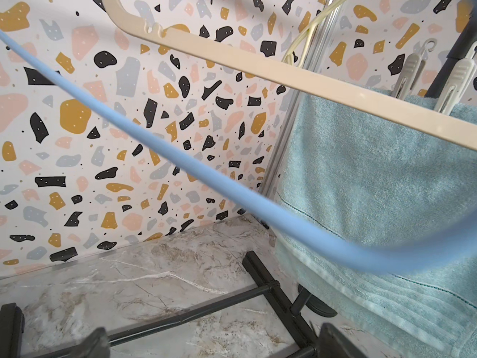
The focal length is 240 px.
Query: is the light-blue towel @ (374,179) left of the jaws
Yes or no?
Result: No.
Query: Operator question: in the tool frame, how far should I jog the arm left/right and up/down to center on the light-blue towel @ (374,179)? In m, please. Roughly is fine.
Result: You'd move 0.21 m to the right and 0.03 m down.
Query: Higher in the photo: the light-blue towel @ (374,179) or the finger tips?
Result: The light-blue towel @ (374,179) is higher in the photo.
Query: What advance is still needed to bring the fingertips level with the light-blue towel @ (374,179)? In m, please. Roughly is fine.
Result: The light-blue towel @ (374,179): 0.22 m.
